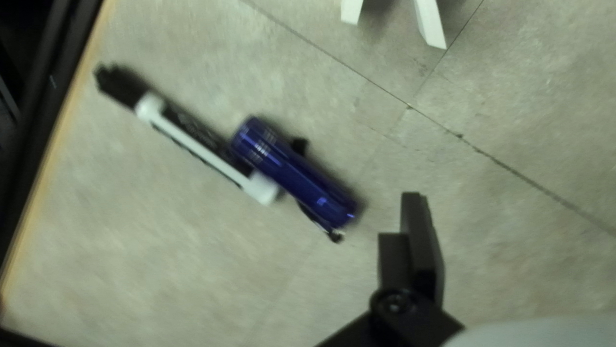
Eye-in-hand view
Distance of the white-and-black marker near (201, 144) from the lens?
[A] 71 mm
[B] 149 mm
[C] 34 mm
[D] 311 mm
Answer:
D
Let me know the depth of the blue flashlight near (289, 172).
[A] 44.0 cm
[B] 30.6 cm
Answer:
B
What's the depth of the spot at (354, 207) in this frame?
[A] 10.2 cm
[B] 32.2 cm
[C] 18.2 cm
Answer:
B
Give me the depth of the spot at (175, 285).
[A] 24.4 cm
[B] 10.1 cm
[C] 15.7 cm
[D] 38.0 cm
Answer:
D
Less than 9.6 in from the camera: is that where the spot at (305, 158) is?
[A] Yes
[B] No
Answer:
B
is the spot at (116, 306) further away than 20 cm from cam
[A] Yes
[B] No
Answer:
A
